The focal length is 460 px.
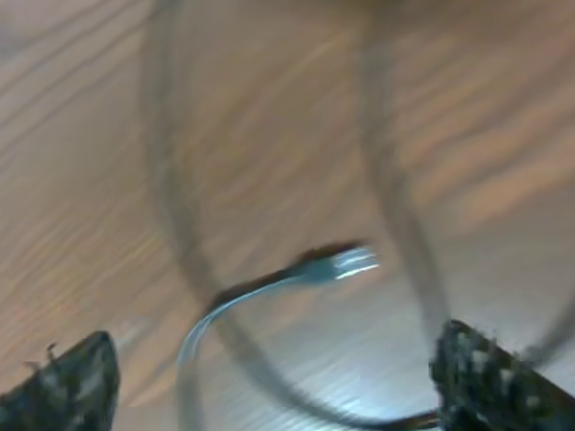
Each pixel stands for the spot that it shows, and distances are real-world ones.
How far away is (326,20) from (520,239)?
15.2 cm

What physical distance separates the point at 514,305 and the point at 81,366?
0.217 m

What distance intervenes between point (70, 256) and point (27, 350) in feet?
0.264

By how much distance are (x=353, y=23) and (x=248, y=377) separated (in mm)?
210

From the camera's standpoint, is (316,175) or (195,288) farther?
(195,288)

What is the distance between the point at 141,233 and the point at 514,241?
0.213 m

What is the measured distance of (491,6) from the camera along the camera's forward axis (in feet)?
0.751

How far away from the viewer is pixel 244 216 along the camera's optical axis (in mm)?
271

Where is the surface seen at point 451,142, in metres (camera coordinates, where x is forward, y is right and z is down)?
(0.238, 0.083, -0.037)

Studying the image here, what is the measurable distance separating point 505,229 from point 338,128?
9.9 cm

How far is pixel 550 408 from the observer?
0.063m

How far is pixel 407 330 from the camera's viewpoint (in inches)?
9.85

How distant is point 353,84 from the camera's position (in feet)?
0.818

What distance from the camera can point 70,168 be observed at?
0.302 meters

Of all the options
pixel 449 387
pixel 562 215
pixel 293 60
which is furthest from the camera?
pixel 293 60

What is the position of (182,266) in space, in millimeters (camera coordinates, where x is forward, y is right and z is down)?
(284, -65, 32)

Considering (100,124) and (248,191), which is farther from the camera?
(100,124)

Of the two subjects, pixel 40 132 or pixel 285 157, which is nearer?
pixel 285 157

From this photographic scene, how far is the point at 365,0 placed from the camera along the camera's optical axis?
244mm

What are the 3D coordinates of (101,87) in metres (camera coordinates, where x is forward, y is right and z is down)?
(0.291, -0.120, -0.083)

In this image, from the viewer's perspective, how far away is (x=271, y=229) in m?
0.267

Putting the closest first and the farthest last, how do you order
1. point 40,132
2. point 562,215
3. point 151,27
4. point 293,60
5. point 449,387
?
point 449,387 < point 562,215 < point 293,60 < point 151,27 < point 40,132

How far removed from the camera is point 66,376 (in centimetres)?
7.2
